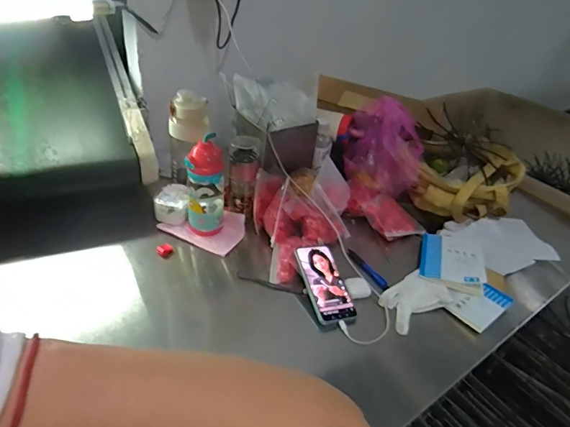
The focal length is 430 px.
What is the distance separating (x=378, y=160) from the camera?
3.466ft

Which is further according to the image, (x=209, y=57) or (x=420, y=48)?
(x=420, y=48)

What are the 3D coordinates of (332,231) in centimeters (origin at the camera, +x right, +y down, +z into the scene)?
(10.3, 4.0, 93.6)

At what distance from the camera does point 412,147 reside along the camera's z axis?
3.417 ft

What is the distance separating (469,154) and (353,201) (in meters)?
0.332

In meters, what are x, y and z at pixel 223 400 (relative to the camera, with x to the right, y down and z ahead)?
(-0.041, 0.126, 0.290)

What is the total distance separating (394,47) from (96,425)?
179.8cm

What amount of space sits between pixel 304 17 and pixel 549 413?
5.035 feet

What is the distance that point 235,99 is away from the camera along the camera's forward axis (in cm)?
100.2

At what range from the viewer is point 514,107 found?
5.725 ft

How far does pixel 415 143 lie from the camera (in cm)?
102.8

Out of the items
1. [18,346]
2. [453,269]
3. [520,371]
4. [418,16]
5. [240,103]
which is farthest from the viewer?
[418,16]

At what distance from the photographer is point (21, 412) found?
0.791ft

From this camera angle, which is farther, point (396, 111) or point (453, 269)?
point (396, 111)

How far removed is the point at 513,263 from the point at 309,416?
786 mm

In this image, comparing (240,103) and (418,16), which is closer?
(240,103)

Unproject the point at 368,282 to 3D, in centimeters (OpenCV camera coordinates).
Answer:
(16.4, 13.6, 84.3)

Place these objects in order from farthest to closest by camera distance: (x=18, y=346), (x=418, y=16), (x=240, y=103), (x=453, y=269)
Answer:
1. (x=418, y=16)
2. (x=240, y=103)
3. (x=453, y=269)
4. (x=18, y=346)

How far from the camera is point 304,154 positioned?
101.4cm

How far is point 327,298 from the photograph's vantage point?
0.774 metres

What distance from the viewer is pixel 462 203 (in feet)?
3.226

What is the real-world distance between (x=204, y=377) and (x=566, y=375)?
1.096 metres

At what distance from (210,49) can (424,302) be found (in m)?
0.816
